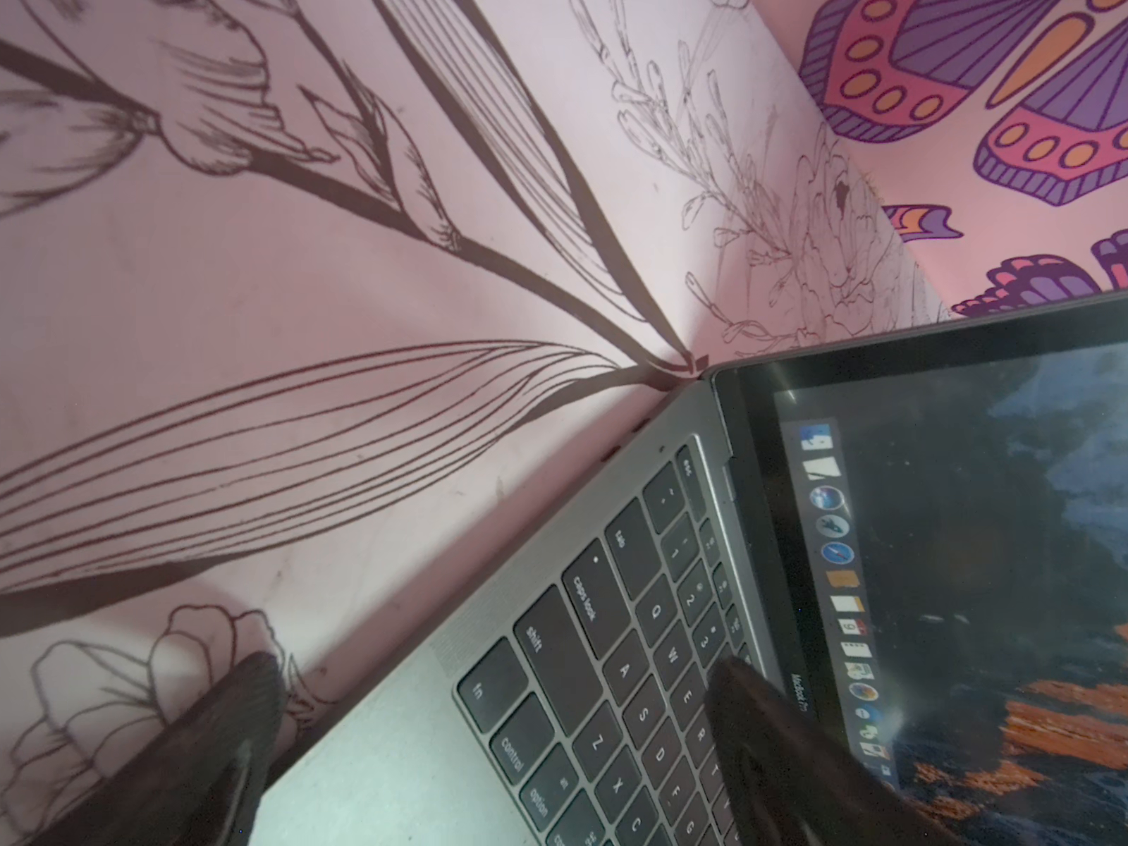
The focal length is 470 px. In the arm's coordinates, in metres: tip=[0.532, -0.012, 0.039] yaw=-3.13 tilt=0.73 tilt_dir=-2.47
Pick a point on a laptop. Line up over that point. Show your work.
Laptop: pixel (897, 515)
Spot straight below the gripper: (451, 643)
Offset right in the picture ≈ 0.137 m
Offset up in the picture ≈ 0.016 m
Picture right, in the arm's axes = (cos(yaw), sin(yaw)) = (cos(-3.13), sin(-3.13)) = (-1.000, -0.012)
Picture up, in the arm's axes = (-sin(yaw), cos(yaw)) = (0.012, -1.000)
Move = offset right · picture right + offset up · picture up = 0.137 · (-1.000, -0.012) + 0.016 · (0.012, -1.000) = (-0.137, -0.018) m
New position = tip + move = (0.532, -0.012) + (-0.137, -0.018) = (0.395, -0.030) m
Distance to move = √((-0.137)² + (-0.018)²) = 0.138 m
Lined up already (within 0.02 m)? 0.138 ≥ 0.02, so no
